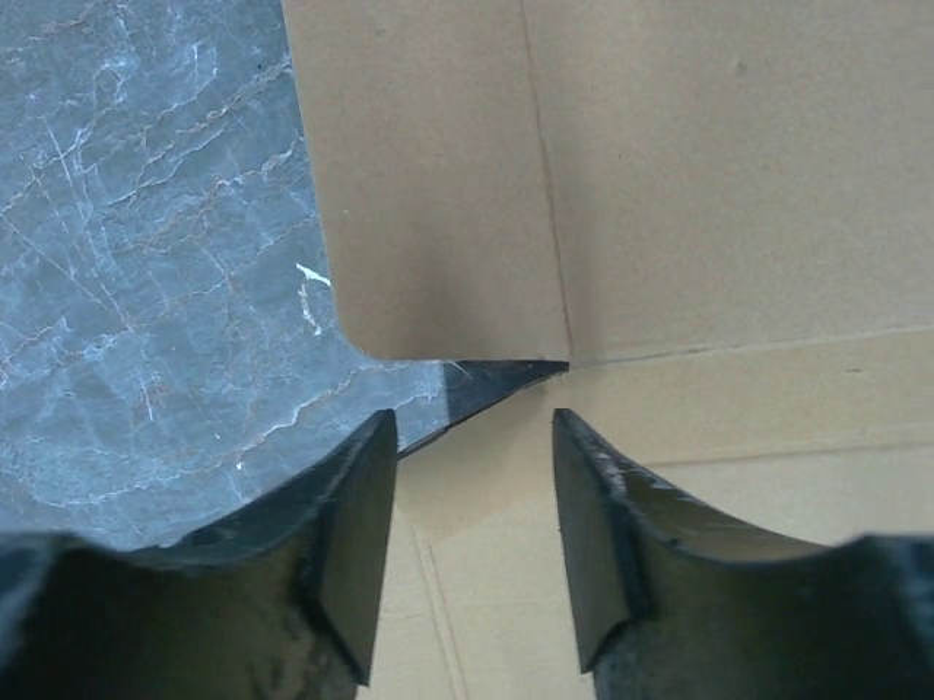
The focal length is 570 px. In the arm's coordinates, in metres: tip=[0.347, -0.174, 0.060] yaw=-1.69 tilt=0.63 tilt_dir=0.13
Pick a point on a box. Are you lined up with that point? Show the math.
Box: pixel (673, 197)
Spot straight below the gripper: (490, 371)
Error right in the picture ≈ 0.054 m
Error up in the picture ≈ 0.057 m
Picture right, in the arm's axes = (cos(yaw), sin(yaw)) = (cos(-1.69), sin(-1.69)) = (-0.119, -0.993)
Picture up, in the arm's axes = (-sin(yaw), cos(yaw)) = (0.993, -0.119)
Move = error right × picture right + error up × picture up = 0.054 × (-0.119, -0.993) + 0.057 × (0.993, -0.119) = (0.050, -0.060) m
Target = tip + move = (0.347, -0.174) + (0.050, -0.060) = (0.397, -0.234) m
Distance to move = √(0.050² + (-0.060)²) = 0.078 m
Lined up (within 0.02 m)? 0.078 ≥ 0.02, so no
